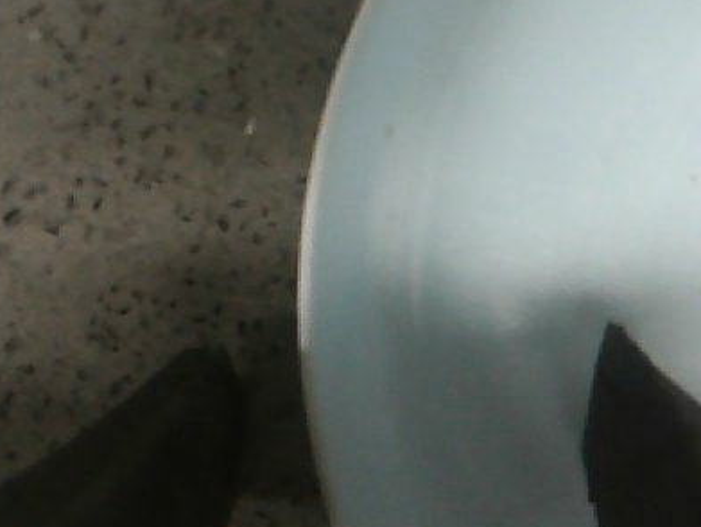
### Guess how far the surface at (420, 86) is from the lens. I need it in centimeters. A rough figure will do. Digits only.
12

### how far is the surface at (33, 119) from the surface at (445, 475) in real life
I need it in centimeters. A rough figure will do. Digits only.
8

### How far from the camera would you say the surface at (366, 172) is, in centimeters? A rough figure will do. Digits only.
12

### depth of the surface at (72, 205)
I need it in centimeters. A rough figure will do. Digits only.
13

